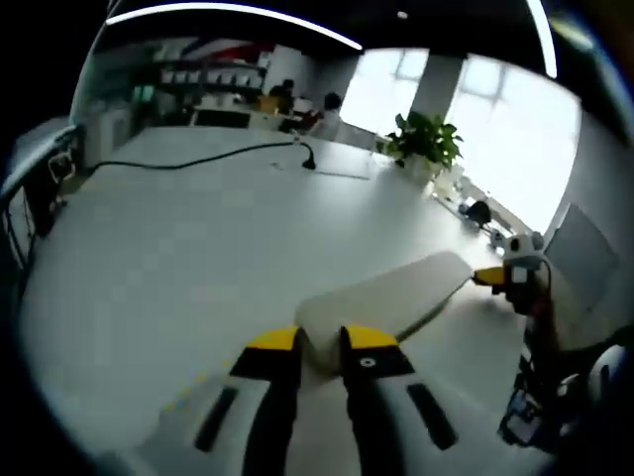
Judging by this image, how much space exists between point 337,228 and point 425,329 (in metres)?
0.179

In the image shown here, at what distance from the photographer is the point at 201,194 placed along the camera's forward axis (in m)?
0.263

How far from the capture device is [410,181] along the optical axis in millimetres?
861

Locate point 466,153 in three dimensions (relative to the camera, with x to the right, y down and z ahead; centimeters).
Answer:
(174.5, -99.4, 192.8)

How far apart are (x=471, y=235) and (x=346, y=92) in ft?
13.809

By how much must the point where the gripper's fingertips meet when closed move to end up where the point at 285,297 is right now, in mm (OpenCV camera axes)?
(-29, 3, 45)

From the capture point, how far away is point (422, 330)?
17.4cm

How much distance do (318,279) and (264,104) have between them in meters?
2.870

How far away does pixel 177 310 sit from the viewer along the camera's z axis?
0.121m

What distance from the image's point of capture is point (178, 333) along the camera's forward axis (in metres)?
0.107

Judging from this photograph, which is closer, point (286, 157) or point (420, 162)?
point (286, 157)

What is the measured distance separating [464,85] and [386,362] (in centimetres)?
313.9

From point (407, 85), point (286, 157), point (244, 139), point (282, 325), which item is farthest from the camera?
point (407, 85)

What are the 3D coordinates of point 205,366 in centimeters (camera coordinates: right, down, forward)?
(-7.5, 8.4, 9.7)

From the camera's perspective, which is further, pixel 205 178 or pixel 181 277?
pixel 205 178

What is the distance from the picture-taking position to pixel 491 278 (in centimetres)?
20.4

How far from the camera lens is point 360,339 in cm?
9.5

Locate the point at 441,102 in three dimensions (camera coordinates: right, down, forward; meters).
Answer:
(1.578, -1.758, 1.996)

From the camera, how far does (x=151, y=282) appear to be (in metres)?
0.128

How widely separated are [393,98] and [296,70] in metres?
2.731

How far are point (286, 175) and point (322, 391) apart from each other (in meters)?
0.398

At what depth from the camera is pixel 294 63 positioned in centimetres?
367.4

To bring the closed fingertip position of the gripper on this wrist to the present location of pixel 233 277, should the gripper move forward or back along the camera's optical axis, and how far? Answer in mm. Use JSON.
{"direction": "forward", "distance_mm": 44}

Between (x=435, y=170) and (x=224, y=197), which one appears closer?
(x=224, y=197)

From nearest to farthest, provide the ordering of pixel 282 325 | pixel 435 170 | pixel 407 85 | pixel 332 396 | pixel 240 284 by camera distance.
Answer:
pixel 332 396 < pixel 282 325 < pixel 240 284 < pixel 435 170 < pixel 407 85

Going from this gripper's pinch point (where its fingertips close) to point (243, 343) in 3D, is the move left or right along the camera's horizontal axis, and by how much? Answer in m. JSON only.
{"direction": "left", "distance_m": 0.053}

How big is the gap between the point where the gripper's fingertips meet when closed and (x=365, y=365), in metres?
0.056
